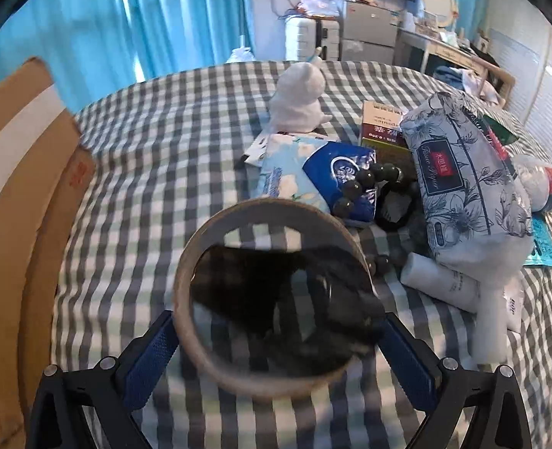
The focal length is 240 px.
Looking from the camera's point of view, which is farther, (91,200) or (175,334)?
(91,200)

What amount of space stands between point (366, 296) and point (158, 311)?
10.7 cm

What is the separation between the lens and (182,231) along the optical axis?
144mm

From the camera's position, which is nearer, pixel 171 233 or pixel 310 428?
pixel 310 428

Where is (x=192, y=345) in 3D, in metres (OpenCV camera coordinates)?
(-0.030, 0.043, 0.073)

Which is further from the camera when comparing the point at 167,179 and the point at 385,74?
the point at 385,74

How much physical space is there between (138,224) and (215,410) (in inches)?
5.11

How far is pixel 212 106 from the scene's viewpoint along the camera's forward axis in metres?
0.219

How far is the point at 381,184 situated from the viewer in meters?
0.138

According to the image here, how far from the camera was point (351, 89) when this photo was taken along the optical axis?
241 millimetres

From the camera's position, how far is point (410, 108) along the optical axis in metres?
0.221

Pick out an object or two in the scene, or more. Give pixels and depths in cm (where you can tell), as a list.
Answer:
- open cardboard box (18, 213)
- blue tissue packet (340, 170): 13.5 cm
- red carton (381, 129): 15.5 cm
- black hair tie (394, 213)
- dark bead bracelet (363, 182)
- white plush toy (300, 98): 16.8 cm

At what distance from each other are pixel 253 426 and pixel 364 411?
54 millimetres

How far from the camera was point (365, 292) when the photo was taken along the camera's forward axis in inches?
3.47

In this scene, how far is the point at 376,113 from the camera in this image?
16.8 centimetres

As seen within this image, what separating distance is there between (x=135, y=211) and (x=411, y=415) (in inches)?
8.63

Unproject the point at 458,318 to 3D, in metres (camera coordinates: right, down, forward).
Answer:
(0.110, 0.054, 0.102)

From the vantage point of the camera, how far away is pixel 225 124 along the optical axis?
20.2cm
